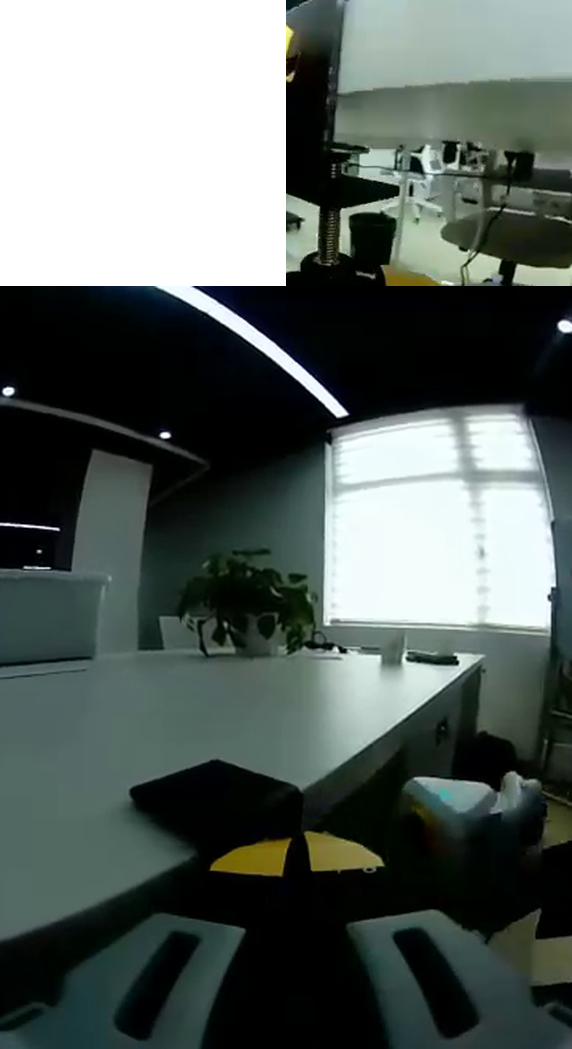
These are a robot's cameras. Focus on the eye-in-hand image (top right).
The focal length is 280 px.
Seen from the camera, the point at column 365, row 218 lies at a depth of 152.5 centimeters.
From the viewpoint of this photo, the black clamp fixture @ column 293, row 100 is 6.4 centimeters away.
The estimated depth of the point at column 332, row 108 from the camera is 5.9 centimeters.
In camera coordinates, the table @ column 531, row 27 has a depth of 4.0 centimeters.
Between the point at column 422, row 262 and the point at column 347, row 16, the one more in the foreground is the point at column 347, row 16.
